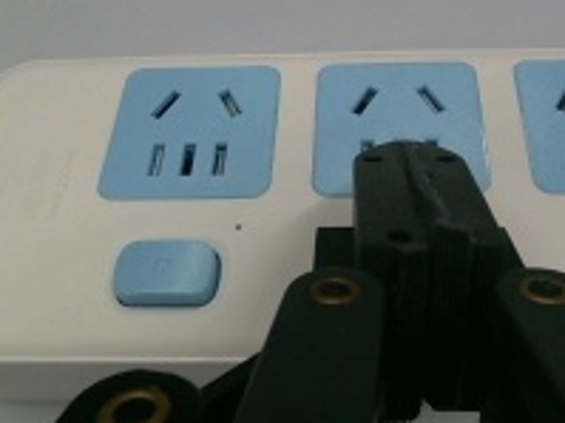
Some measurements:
In the depth comparison of the power strip at (15, 205) and the surface at (458, 166), the closer one is the surface at (458, 166).
In the depth comparison of the surface at (444, 254) and the surface at (29, 205), the closer one is the surface at (444, 254).
In the depth comparison of the surface at (106, 44) and the surface at (194, 288), the closer one is the surface at (194, 288).
Between the surface at (194, 288) and the power strip at (15, 205), the distance is 4.3 cm.
The picture puts the surface at (44, 83) at a depth of 14.3 cm.
